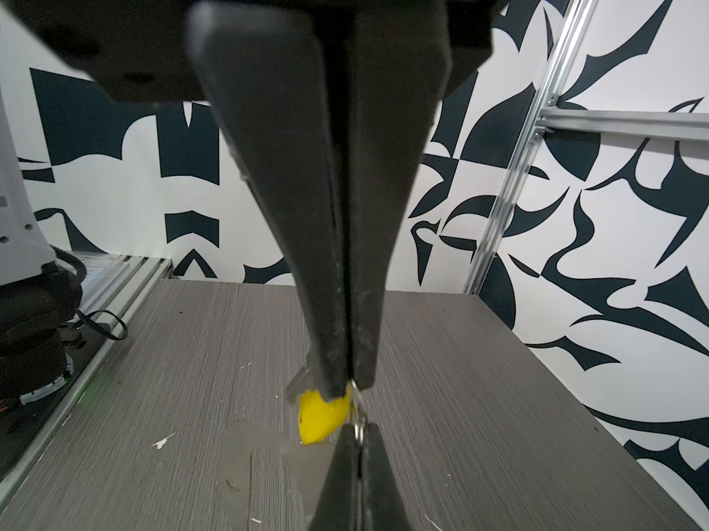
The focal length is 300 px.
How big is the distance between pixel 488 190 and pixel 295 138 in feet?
2.46

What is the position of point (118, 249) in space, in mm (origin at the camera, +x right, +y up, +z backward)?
(-476, 31, -609)

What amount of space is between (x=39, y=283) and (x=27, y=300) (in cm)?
1.6

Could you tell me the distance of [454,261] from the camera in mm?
781

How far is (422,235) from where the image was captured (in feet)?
2.40

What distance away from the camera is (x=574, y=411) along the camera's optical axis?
46.6cm

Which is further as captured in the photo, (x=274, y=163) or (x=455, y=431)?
(x=455, y=431)

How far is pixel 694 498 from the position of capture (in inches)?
14.75

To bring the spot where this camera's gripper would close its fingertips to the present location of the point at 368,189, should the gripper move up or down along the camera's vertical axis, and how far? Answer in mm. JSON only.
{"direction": "up", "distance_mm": 66}

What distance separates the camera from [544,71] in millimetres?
615

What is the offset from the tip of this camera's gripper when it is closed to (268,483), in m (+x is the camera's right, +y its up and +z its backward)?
(-0.088, -0.157, -0.208)

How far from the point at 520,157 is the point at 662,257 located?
0.33 m

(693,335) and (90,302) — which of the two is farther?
(90,302)

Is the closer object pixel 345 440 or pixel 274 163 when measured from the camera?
pixel 274 163

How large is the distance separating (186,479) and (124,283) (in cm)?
38.4

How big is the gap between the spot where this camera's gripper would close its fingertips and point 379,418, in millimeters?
330

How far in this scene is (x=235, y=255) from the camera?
25.96 inches

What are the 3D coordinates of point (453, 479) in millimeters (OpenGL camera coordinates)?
(115, -232, -339)

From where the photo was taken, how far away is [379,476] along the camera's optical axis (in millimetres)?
69

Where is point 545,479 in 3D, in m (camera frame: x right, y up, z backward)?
(0.235, -0.247, -0.359)

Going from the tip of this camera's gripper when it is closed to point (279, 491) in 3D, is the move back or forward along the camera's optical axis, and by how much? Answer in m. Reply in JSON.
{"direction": "forward", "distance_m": 0.203}

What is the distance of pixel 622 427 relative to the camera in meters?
0.46

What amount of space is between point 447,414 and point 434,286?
42.2 cm

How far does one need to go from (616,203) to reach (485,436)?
1.392 feet

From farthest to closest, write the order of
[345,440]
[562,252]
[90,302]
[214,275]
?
[214,275] > [562,252] > [90,302] > [345,440]

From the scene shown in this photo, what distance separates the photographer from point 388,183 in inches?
2.44

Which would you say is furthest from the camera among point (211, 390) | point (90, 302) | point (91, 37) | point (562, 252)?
point (562, 252)
